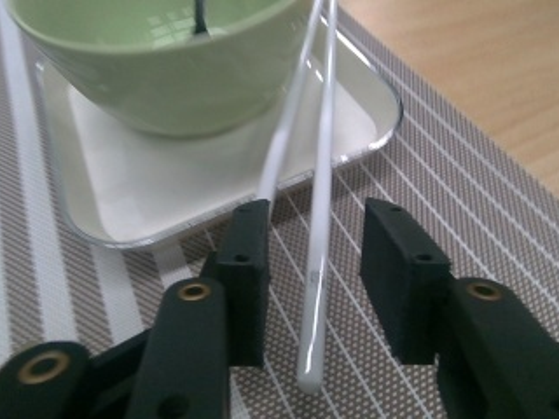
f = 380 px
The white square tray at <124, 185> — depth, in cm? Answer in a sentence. The white square tray at <124, 185> is at a depth of 17.1 centimetres.
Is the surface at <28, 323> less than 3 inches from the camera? No
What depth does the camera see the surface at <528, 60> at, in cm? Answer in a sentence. The camera sees the surface at <528, 60> at a depth of 21.5 centimetres.
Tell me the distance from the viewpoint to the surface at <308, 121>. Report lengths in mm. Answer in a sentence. The surface at <308, 121> appears at a camera distance of 190 millimetres.
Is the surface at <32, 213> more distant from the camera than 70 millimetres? Yes
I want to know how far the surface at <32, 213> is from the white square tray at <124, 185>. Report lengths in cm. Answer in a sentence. The estimated distance from the white square tray at <124, 185> to the surface at <32, 213> is 4.2 centimetres.
